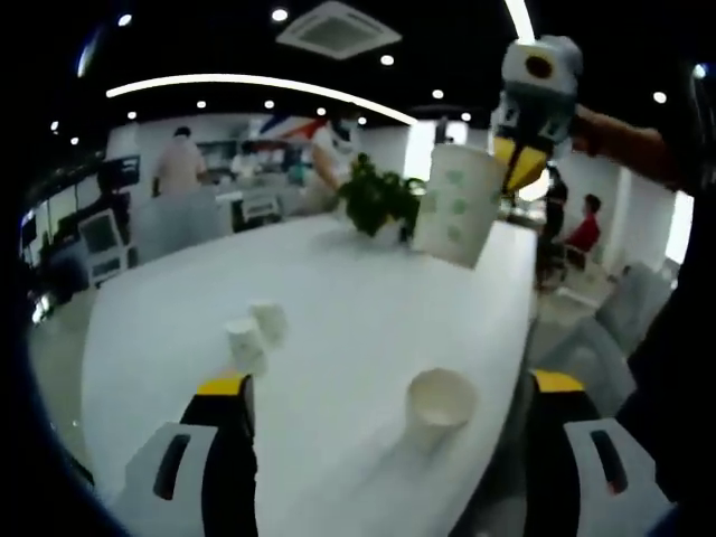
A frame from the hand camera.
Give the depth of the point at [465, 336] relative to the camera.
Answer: around 44.5 cm
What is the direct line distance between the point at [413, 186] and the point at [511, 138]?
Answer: around 68.4 cm
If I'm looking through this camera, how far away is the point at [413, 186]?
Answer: around 80.8 cm
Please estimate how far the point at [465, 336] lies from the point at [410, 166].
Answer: around 546.7 cm
